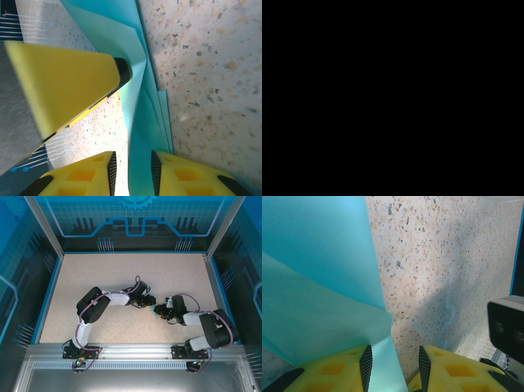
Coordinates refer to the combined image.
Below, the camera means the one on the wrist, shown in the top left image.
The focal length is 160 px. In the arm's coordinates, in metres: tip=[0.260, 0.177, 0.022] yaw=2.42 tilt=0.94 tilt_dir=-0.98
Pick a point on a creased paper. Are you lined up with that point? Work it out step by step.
Creased paper: pixel (143, 122)
Where the gripper would land, going straight down: (150, 151)
Offset right in the picture ≈ -0.007 m
Offset up in the picture ≈ 0.016 m
Picture right, in the arm's axes = (cos(yaw), sin(yaw)) = (cos(2.42), sin(2.42)) = (-0.751, 0.661)
Picture up, in the arm's axes = (-sin(yaw), cos(yaw)) = (-0.661, -0.751)
Move = offset right × picture right + offset up × picture up = -0.007 × (-0.751, 0.661) + 0.016 × (-0.661, -0.751) = (-0.005, -0.017) m
Target = tip + move = (0.260, 0.177) + (-0.005, -0.017) = (0.255, 0.160) m
Distance to move = √((-0.005)² + (-0.017)²) = 0.018 m
Lined up (within 0.02 m)? 0.018 < 0.02, so yes
